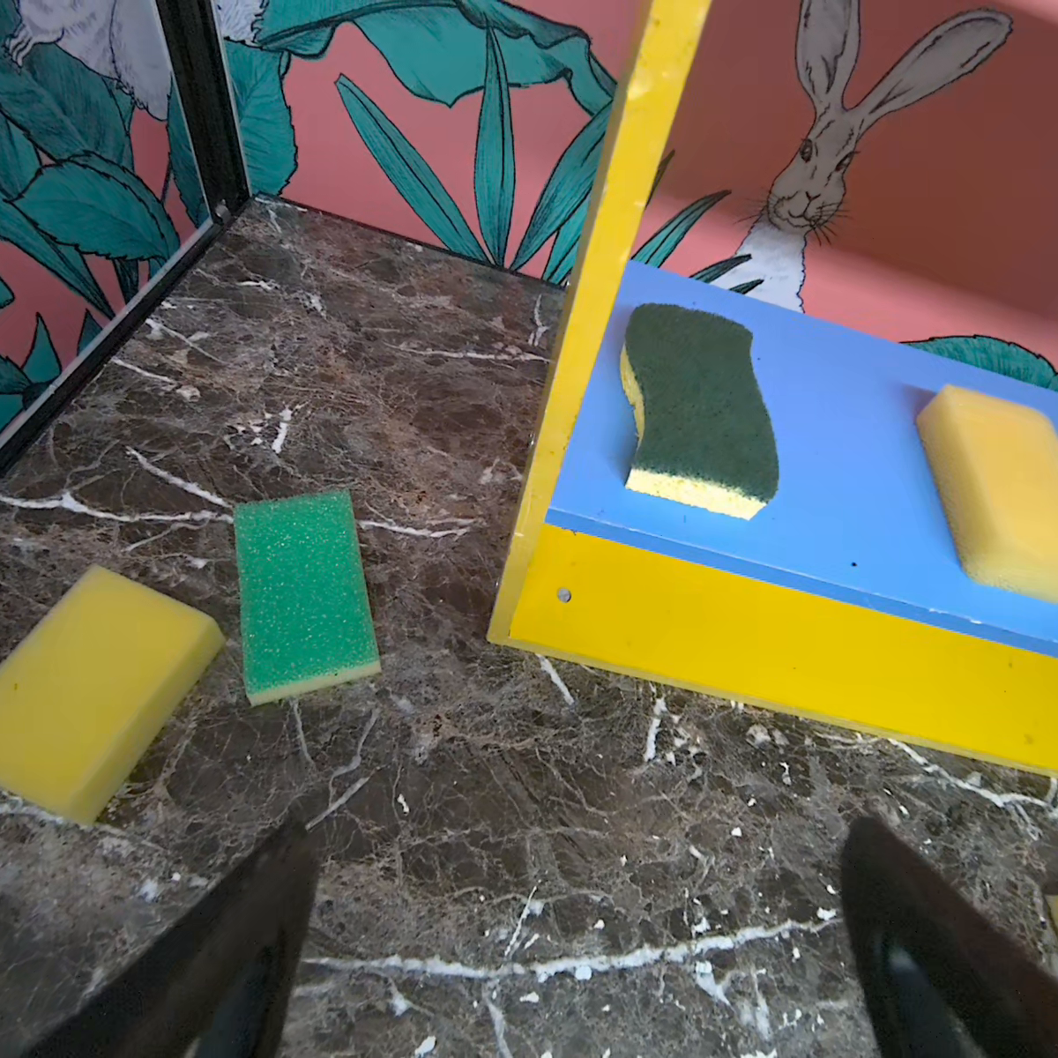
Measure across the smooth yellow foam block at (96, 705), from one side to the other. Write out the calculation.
Physical size: about 7.7 cm
Edge pixels: (17, 647), (149, 744)
Size in pixels = sqrt((149 - 17)^2 + (744 - 647)^2) = 164 px
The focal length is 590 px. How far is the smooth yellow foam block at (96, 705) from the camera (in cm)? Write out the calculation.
Depth = focal length * physical size / size in pixels = 590 * 7.7 / 164 = 27.7 cm
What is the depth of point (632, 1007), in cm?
29.2
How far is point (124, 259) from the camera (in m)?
0.51
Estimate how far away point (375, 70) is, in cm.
51.1
